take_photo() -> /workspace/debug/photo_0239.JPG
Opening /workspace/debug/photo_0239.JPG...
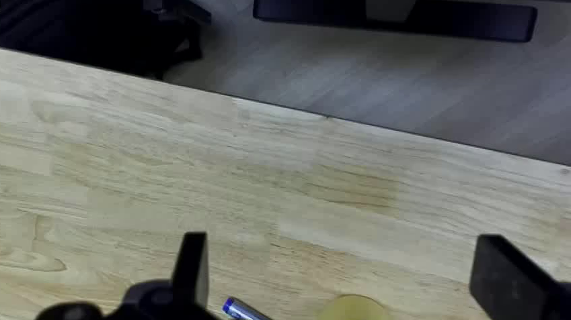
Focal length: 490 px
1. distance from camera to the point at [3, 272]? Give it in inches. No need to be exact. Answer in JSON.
{"value_in": 24}
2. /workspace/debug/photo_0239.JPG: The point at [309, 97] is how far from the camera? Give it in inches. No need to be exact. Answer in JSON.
{"value_in": 52}
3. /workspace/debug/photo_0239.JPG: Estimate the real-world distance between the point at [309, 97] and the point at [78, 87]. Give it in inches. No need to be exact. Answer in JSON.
{"value_in": 32}
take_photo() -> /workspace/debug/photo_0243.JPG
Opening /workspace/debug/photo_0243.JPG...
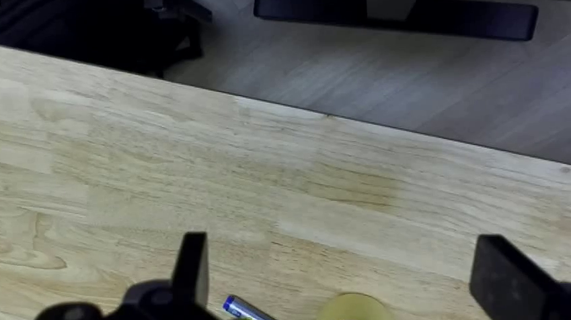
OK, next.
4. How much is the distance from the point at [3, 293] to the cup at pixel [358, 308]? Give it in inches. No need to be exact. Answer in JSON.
{"value_in": 18}
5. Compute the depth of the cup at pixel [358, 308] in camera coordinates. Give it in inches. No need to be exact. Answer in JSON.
{"value_in": 20}
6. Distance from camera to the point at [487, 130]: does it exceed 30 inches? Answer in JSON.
{"value": true}
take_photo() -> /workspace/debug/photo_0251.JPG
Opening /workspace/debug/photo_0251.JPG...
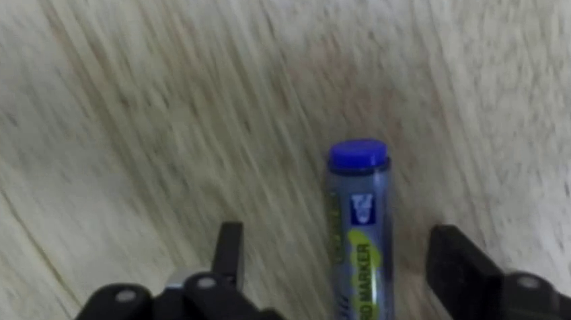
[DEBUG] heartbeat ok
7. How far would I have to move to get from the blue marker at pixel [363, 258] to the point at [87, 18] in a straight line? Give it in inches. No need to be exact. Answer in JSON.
{"value_in": 4}
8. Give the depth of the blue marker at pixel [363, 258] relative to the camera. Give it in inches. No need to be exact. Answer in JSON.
{"value_in": 6}
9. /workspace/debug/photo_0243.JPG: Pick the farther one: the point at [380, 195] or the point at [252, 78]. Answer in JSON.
{"value": "point at [252, 78]"}
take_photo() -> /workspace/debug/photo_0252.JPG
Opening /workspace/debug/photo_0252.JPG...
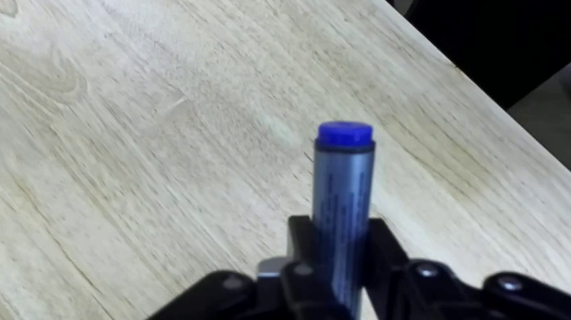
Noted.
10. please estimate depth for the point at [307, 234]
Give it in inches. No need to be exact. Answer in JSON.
{"value_in": 6}
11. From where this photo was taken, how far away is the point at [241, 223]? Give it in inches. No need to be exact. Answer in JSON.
{"value_in": 15}
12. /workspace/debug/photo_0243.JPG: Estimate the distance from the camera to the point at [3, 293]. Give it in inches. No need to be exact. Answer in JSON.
{"value_in": 24}
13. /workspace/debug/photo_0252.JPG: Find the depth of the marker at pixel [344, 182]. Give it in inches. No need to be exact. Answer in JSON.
{"value_in": 6}
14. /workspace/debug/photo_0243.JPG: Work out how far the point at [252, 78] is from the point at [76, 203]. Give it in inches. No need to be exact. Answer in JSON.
{"value_in": 32}
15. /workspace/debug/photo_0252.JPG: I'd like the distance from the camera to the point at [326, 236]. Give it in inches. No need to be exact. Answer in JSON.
{"value_in": 6}
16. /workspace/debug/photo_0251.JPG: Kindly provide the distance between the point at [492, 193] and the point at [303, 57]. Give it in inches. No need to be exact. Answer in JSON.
{"value_in": 3}
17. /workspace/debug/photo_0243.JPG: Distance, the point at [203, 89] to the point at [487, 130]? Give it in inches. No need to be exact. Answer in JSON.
{"value_in": 36}
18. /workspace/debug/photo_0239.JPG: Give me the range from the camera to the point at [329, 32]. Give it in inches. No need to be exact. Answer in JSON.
{"value_in": 51}
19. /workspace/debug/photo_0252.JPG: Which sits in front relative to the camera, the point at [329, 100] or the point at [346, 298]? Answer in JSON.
{"value": "point at [346, 298]"}
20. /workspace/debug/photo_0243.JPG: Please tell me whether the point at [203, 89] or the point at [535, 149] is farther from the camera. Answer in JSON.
{"value": "point at [535, 149]"}
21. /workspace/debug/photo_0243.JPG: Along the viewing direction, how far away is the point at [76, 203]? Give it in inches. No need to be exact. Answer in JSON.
{"value_in": 23}
